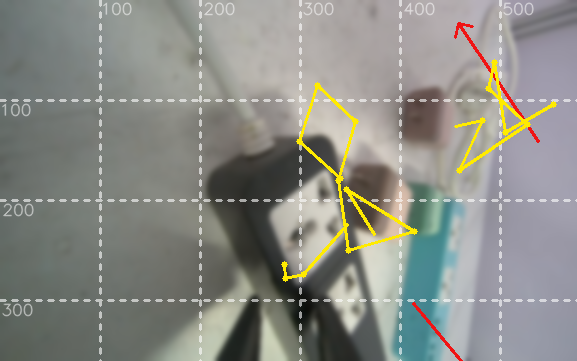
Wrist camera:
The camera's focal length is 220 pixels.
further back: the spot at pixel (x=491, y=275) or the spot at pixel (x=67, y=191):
The spot at pixel (x=491, y=275)
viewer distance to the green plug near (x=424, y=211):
18.2 centimetres
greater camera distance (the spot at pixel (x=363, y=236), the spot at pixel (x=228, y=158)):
The spot at pixel (x=363, y=236)
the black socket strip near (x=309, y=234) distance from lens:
9.2 centimetres
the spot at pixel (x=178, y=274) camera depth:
9.0 centimetres
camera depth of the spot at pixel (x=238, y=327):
7.5 centimetres
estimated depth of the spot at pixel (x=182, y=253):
9.0 centimetres
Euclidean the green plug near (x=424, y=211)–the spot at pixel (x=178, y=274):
18.2 centimetres
